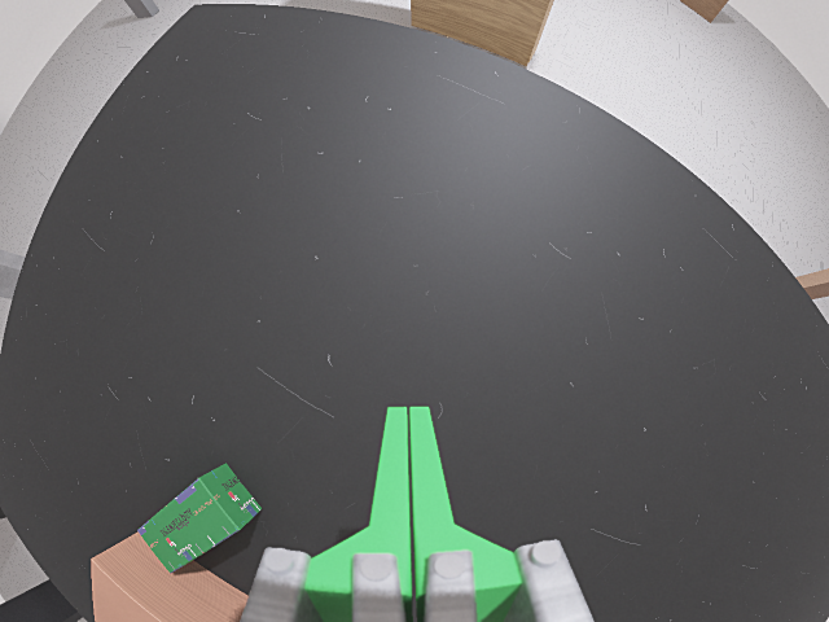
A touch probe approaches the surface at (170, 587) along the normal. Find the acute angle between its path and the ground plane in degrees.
0 degrees

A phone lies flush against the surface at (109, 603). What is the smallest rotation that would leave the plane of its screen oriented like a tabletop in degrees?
0 degrees

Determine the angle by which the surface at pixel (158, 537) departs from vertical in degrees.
90 degrees

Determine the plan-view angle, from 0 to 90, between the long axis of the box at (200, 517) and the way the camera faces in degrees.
55 degrees

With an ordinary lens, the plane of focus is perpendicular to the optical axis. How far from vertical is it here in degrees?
83 degrees

